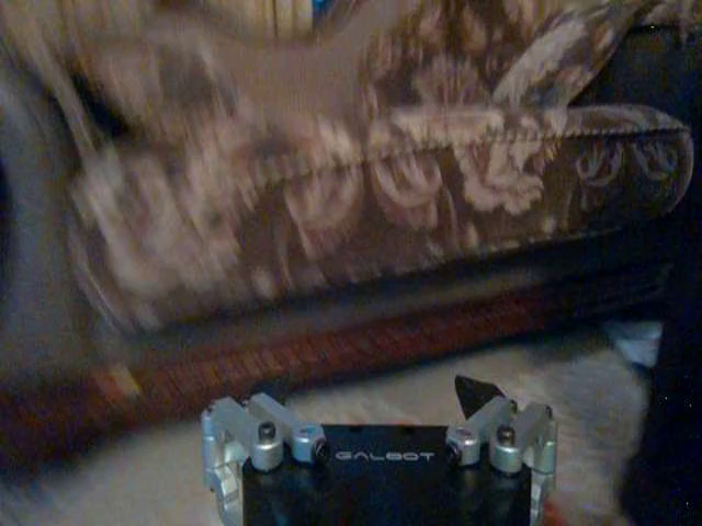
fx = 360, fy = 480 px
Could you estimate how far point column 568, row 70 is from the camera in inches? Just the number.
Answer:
40.4
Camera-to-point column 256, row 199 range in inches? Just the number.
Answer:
23.3
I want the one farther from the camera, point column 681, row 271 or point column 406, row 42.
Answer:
point column 406, row 42
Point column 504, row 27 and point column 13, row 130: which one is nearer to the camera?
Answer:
point column 13, row 130
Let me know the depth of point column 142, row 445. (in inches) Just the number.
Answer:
29.6
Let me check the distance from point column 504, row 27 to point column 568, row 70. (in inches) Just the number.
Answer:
18.2
